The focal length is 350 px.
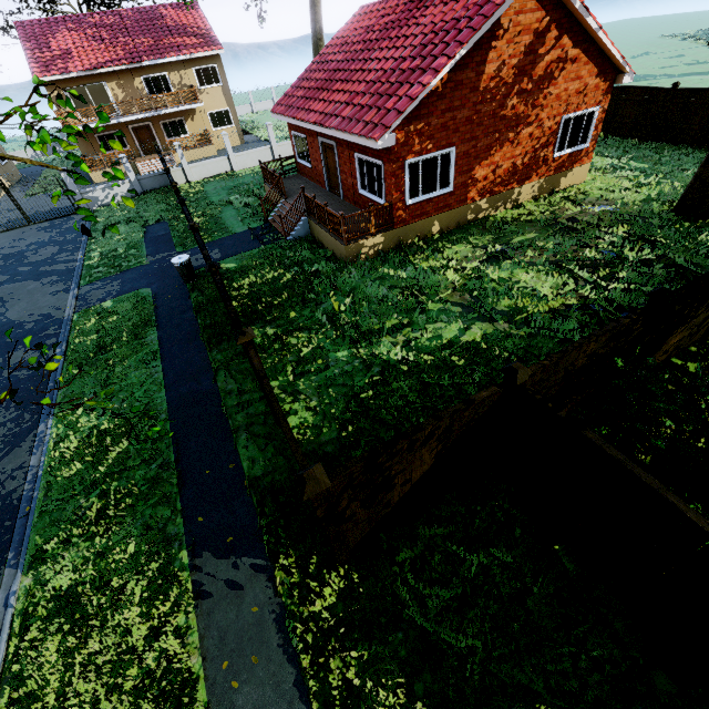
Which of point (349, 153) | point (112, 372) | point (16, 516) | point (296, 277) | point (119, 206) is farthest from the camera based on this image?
point (119, 206)

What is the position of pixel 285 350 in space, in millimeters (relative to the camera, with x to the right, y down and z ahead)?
(-1871, -105, 9578)

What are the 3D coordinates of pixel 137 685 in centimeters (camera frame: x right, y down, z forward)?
(-296, 452, 485)

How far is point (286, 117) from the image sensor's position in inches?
634

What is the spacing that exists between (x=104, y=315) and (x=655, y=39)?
86.4 m

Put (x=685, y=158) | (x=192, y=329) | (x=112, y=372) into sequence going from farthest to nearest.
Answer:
1. (x=685, y=158)
2. (x=192, y=329)
3. (x=112, y=372)

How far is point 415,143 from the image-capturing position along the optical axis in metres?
11.2

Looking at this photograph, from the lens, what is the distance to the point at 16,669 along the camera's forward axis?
5.17 metres

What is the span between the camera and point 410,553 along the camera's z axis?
537 cm

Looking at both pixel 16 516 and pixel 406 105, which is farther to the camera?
pixel 406 105

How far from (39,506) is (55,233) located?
63.7 ft

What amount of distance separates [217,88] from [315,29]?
946 cm

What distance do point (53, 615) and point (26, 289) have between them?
48.4 ft

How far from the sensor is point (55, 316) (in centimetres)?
1298

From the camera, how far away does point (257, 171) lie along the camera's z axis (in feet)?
79.2

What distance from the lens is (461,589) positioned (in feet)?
16.3

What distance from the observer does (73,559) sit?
6.27 m

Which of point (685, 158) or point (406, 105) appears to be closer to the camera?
point (406, 105)

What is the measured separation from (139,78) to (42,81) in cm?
3437

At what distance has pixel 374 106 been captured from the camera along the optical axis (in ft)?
36.6

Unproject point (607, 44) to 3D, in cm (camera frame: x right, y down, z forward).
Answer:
(865, -1058, 1211)

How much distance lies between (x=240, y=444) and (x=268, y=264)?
8020 millimetres

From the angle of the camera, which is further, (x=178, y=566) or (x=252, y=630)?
(x=178, y=566)
